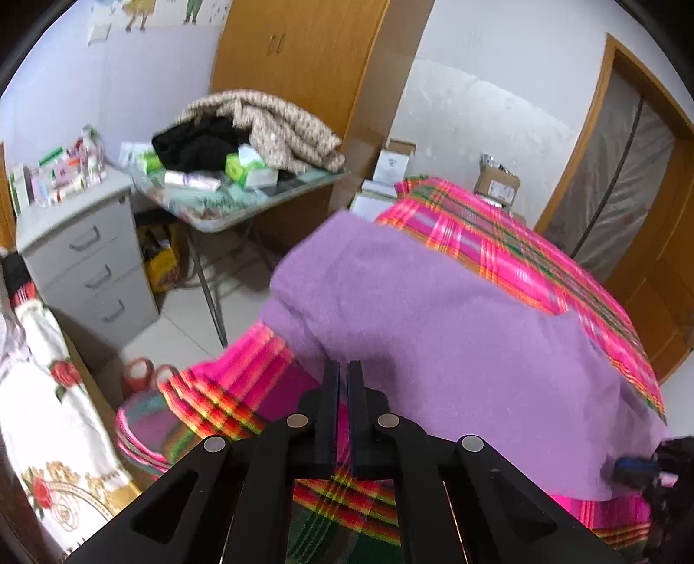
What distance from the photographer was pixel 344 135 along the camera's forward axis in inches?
33.73

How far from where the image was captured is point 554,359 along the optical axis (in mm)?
190

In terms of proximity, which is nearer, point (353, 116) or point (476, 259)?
point (476, 259)

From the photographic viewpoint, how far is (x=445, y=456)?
65 millimetres

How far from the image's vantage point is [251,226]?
125.4cm

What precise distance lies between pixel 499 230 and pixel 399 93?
110.7 cm

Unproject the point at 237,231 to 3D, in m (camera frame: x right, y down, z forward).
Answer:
(-0.580, -0.358, 1.319)

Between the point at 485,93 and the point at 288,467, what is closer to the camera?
the point at 288,467

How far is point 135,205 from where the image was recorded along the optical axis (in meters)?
0.75

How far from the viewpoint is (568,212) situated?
1.19 meters

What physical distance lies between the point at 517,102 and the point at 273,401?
154.2cm

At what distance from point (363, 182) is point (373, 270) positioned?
1.26m

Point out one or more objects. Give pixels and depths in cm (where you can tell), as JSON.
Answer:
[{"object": "cluttered folding table", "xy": [243, 190], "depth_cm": 57.2}, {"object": "wooden door", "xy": [661, 286]}, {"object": "grey drawer cabinet", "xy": [87, 260]}, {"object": "pink plaid sheet", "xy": [499, 234], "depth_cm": 43.5}, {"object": "purple garment", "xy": [433, 312]}, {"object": "striped basket", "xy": [143, 430], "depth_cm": 10.2}]

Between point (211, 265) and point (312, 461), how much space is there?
1245 millimetres

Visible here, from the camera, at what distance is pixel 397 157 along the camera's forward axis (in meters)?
1.22

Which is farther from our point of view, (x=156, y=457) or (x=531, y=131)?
(x=531, y=131)

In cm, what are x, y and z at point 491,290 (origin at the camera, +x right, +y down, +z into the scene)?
(13.7, -0.8, 22.5)

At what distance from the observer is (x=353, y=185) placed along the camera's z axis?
1204 millimetres
